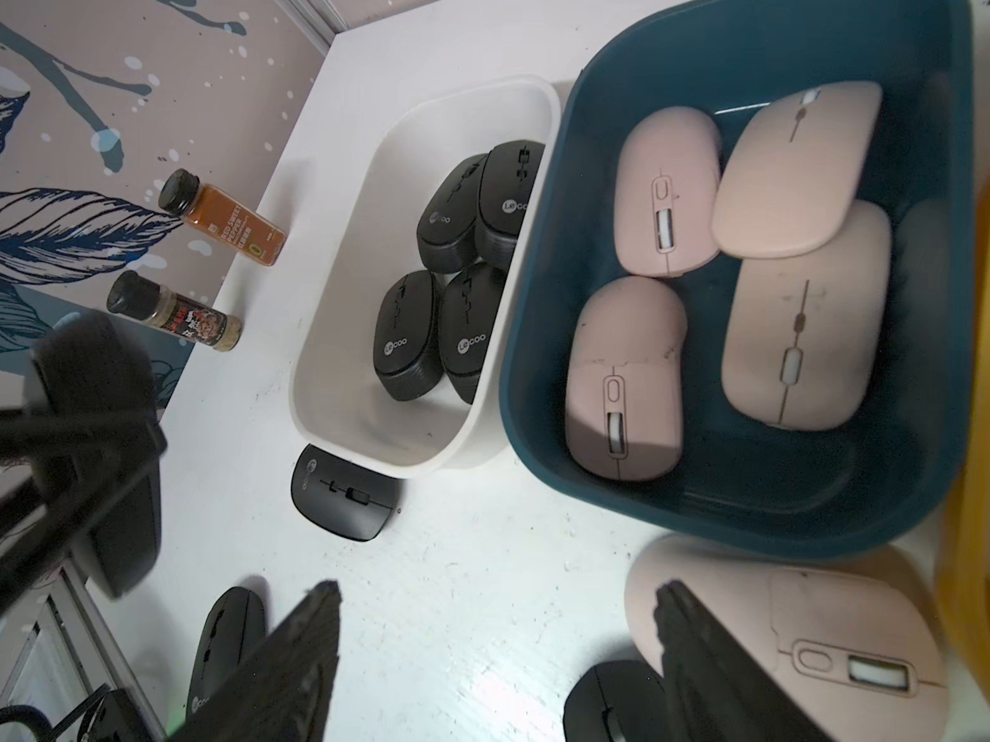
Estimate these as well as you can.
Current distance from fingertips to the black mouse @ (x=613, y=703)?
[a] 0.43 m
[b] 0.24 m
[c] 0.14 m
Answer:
[c] 0.14 m
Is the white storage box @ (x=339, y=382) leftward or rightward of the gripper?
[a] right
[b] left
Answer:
[b] left
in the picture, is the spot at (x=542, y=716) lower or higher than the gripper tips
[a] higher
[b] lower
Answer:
[b] lower
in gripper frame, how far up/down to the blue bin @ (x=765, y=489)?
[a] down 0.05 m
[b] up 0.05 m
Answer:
[a] down 0.05 m
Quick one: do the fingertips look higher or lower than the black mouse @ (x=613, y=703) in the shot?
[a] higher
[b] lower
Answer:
[a] higher
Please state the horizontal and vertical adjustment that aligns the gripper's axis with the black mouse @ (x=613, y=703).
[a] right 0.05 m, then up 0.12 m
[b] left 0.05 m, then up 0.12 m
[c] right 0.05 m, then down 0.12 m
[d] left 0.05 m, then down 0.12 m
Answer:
[c] right 0.05 m, then down 0.12 m
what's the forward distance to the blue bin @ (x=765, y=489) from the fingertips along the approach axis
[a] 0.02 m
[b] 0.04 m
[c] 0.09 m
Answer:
[c] 0.09 m
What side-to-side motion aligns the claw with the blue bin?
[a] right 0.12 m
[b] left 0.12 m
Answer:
[a] right 0.12 m
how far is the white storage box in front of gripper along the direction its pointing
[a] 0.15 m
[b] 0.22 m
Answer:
[b] 0.22 m
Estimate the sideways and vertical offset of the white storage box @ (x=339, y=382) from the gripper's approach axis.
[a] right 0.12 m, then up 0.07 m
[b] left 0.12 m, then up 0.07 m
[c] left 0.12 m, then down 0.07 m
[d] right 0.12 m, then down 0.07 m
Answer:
[c] left 0.12 m, then down 0.07 m
